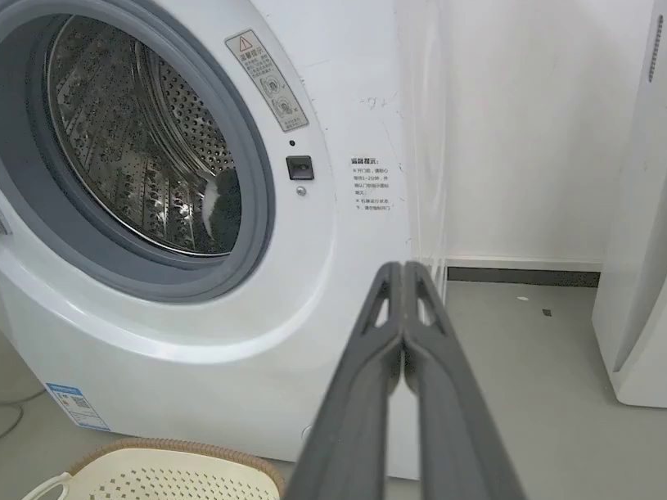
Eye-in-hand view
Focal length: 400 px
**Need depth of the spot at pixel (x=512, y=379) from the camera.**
Somewhere near 68.5cm.

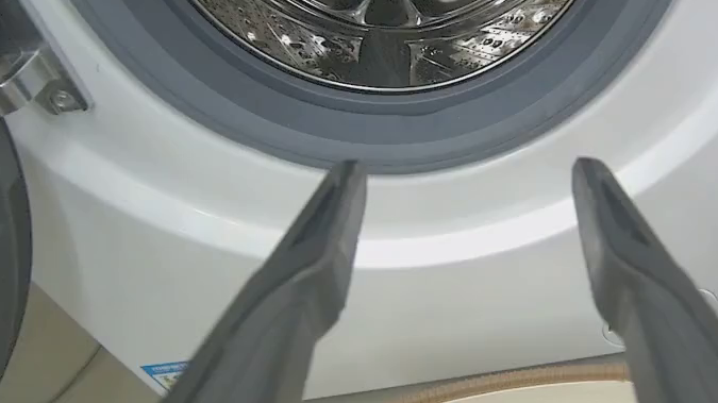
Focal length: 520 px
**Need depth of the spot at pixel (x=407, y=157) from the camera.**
Somewhere near 36.2cm.

